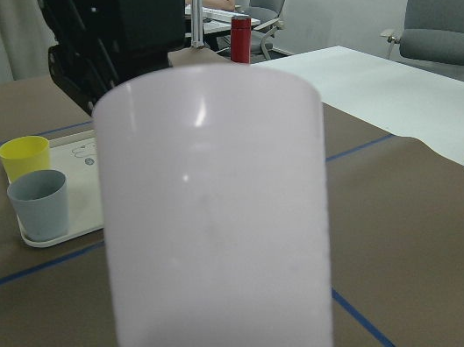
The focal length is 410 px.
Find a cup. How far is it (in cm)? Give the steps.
Location: (39, 198)
Edge pixels: (32, 172), (53, 237)
Span in the image = sqrt((53 - 32)^2 + (237 - 172)^2) = 68 px
Real span: about 10.0 cm
Depth = focal length * real span / span in the image = 410 * 10.0 / 68 = 60.3 cm
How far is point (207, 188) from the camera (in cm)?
11.6
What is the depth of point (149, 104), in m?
0.12
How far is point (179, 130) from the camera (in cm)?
11.7
